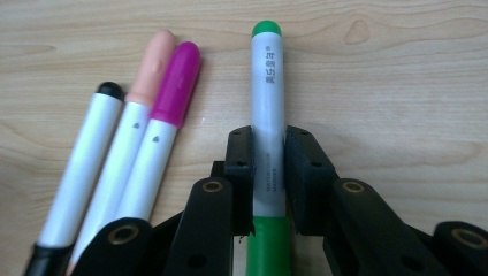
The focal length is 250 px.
Pushing it away from the image centre, which direction does the magenta-capped marker seen at (169, 106) go: right or left?

Left

In a top-bottom mirrored copy of this photo, which side shows the magenta-capped marker seen at (169, 106), right or left?

Left

When the peach-capped marker seen at (140, 96) is dragged toward the photo's centre, which side of it trails, left or right?

Left

To fix the centring error on the peach-capped marker seen at (140, 96), should the camera be rotated right or left?

Left

